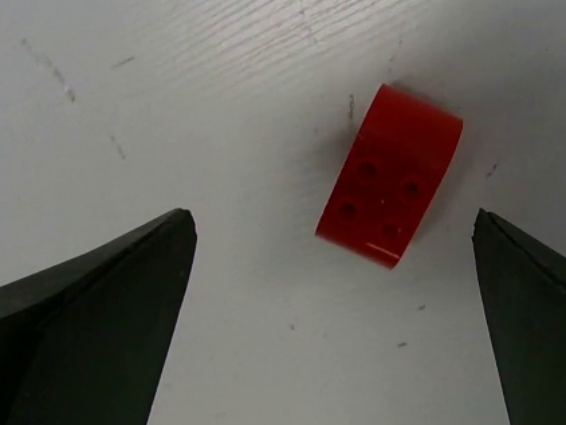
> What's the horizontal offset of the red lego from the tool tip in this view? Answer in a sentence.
The left-right offset of the red lego with respect to the end effector is 18mm right.
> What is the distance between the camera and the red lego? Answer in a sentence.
From the lens, the red lego is about 174mm away.
